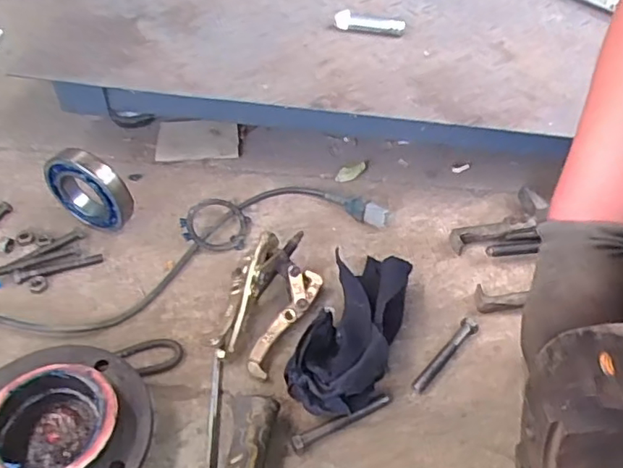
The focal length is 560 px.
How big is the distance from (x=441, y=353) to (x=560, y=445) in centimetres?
18.7

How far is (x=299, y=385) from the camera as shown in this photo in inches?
19.57

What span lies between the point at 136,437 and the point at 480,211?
0.46 m

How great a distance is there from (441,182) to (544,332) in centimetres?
33.8

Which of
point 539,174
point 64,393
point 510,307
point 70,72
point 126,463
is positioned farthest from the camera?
point 539,174

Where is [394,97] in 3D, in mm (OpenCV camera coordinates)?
(95, -155, 637)

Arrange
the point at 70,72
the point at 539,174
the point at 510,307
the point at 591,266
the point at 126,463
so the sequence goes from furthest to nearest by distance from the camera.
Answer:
the point at 539,174 > the point at 70,72 > the point at 510,307 > the point at 126,463 > the point at 591,266

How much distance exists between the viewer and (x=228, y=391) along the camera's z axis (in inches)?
20.26

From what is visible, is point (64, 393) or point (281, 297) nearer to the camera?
point (64, 393)

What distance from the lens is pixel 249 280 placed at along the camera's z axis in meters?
0.53

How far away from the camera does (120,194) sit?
584 mm

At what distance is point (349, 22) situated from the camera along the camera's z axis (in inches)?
28.45

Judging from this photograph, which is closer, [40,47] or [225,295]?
[225,295]

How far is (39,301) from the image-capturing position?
0.56 metres

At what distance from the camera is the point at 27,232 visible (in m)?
0.61

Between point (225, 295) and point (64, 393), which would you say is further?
point (225, 295)

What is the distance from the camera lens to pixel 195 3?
76.0 centimetres

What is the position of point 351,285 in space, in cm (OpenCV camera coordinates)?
(3.9, 5.1, 54.7)

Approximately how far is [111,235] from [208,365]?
0.20m

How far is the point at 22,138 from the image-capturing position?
0.72m

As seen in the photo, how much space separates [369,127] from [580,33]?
0.35 m

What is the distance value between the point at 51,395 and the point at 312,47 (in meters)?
0.49

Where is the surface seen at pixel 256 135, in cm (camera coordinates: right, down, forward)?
(-7.3, -13.2, 74.4)
